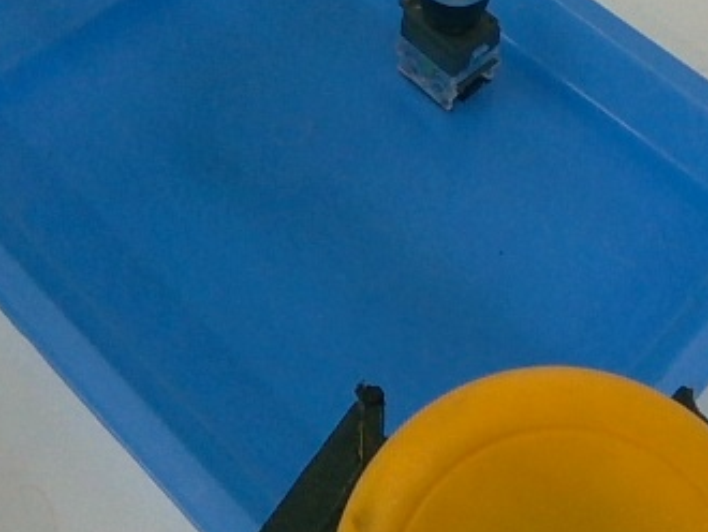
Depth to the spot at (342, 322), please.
32.6 cm
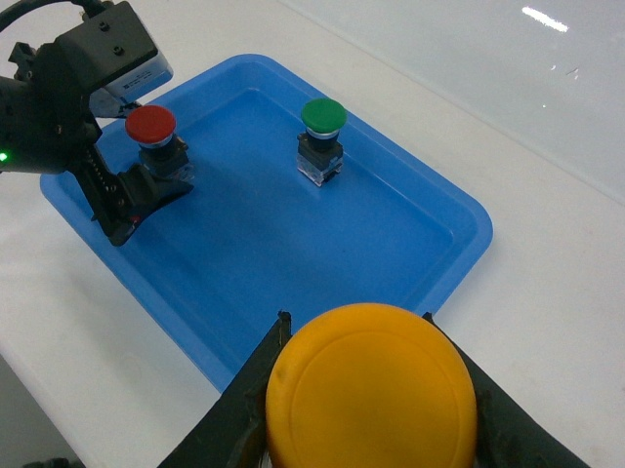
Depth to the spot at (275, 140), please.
40.3 cm
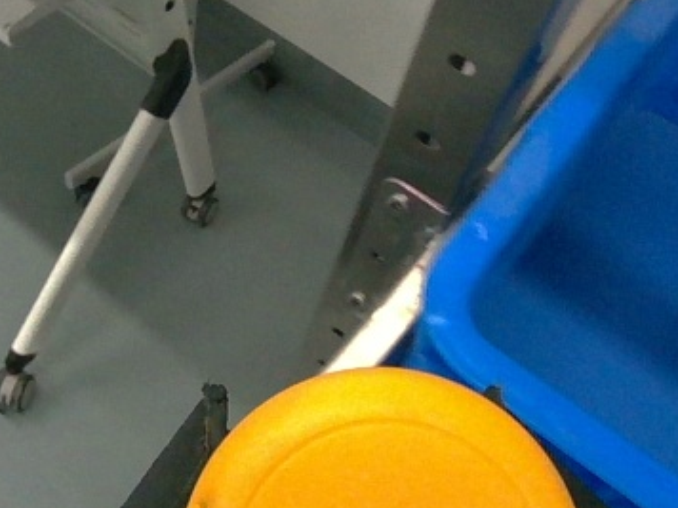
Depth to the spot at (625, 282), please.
46.7 cm
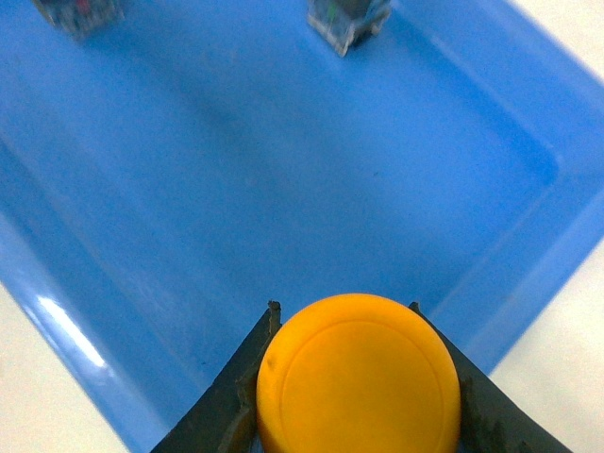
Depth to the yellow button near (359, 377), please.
7.0 cm
